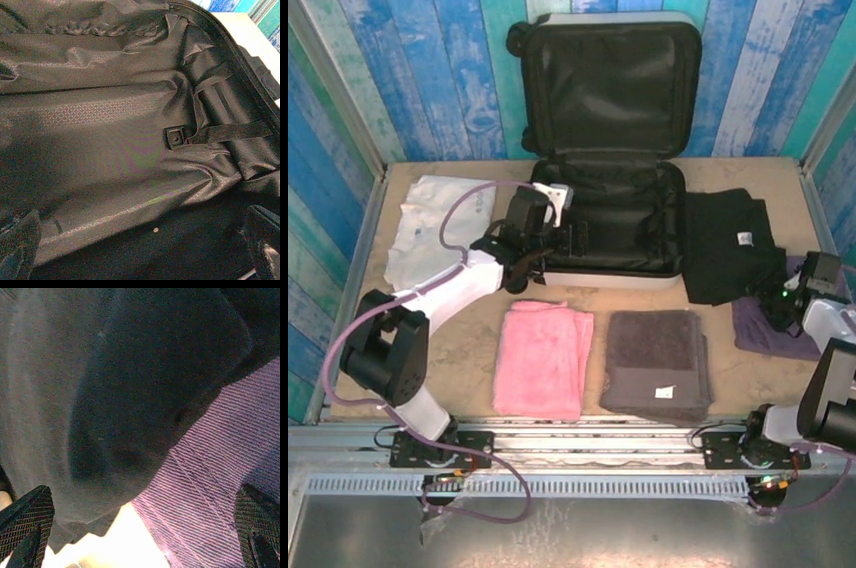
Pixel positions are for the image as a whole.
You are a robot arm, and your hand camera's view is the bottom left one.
**Question:** I need the distance between the fingertips and the purple garment at 267,421. Give it in centimeters.
**Answer:** 6

**Question:** What's the distance between the gripper's fingertips and the folded black garment at 126,357 (centimeters)?
**Answer:** 5

